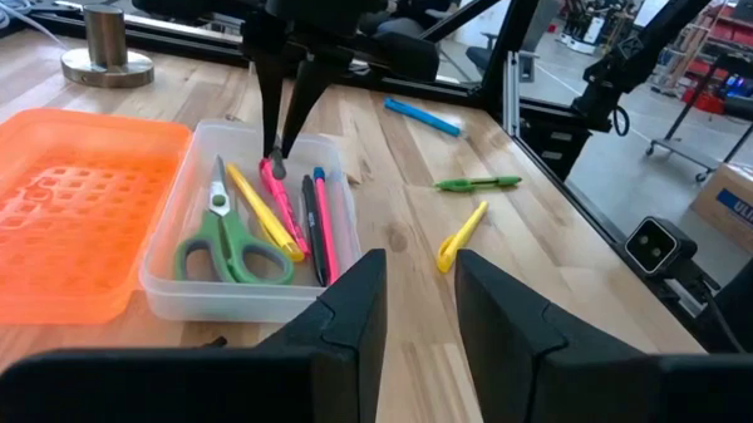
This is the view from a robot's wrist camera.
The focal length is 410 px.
Query: Relative to the yellow marker @ (276, 234), is a leftward gripper move in the camera view a move toward or away from it?
Result: Toward.
Query: If I flick the green-handled scissors sideways toward whichever left-or-right border of the image is farthest, does it go right or left?
Result: Right.
Query: If each object's y is its pixel distance from the top edge of the image, which is nearer zero, the pink marker @ (318, 170) or the green-handled scissors?
Result: The pink marker.
Query: Would nudging the green-handled scissors a little to the right in the camera's view make the gap between the green-handled scissors and the gripper larger or smaller?
Result: Smaller.
